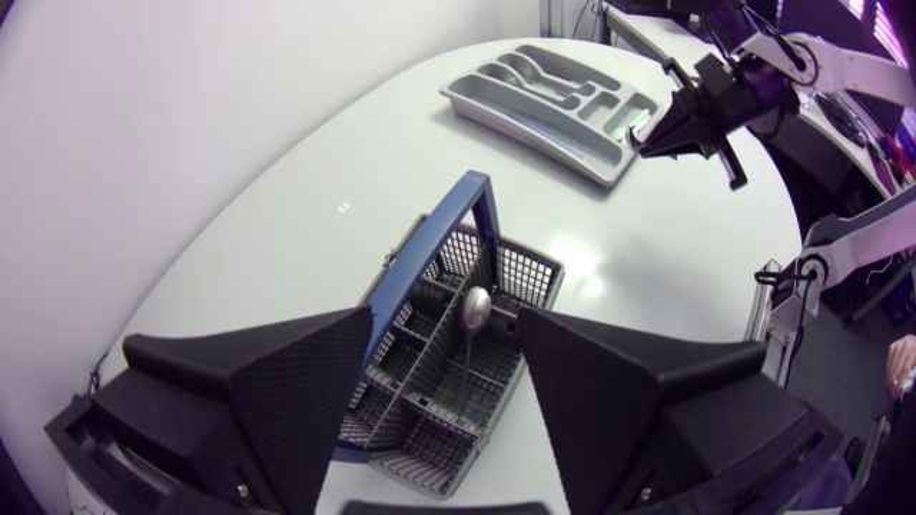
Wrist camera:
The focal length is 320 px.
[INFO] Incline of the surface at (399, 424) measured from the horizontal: 90°
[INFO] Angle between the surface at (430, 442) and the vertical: 89°
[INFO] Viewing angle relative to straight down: 31°
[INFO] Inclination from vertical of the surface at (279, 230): 90°
